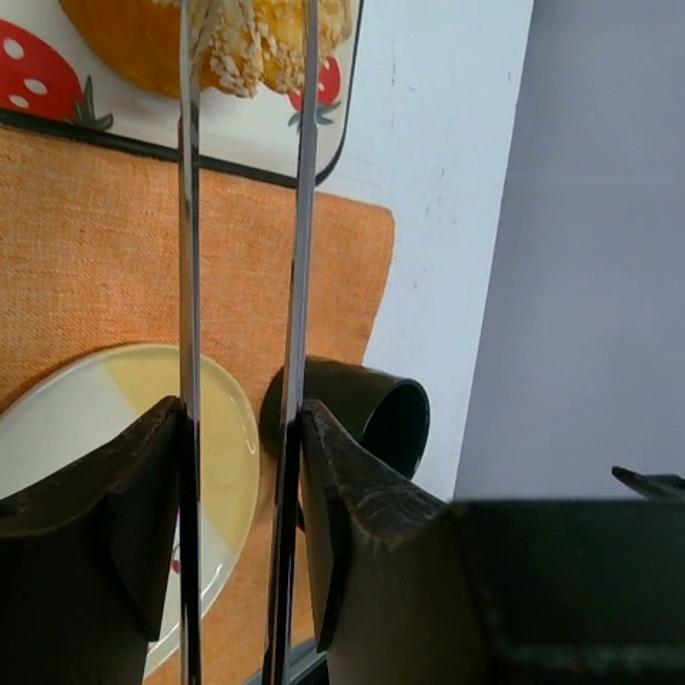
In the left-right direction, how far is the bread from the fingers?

Left: 1.9 in.

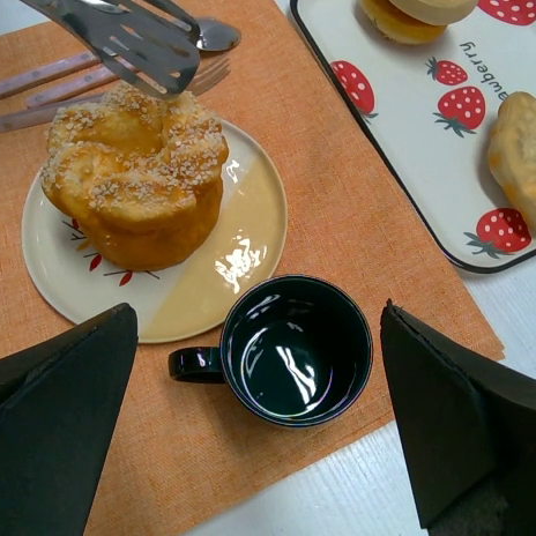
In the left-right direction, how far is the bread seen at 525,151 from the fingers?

Right: 8.3 in.

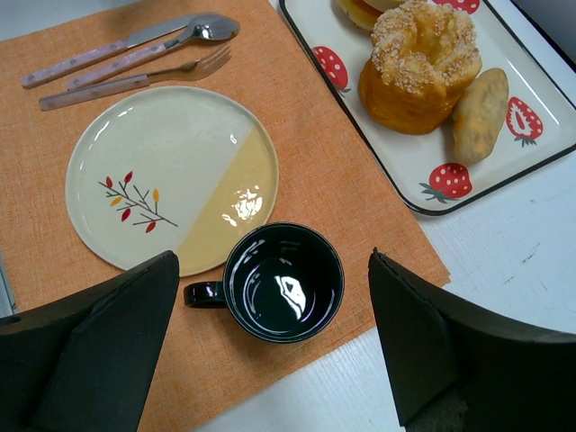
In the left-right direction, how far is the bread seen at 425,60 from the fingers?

Right: 5.4 in.

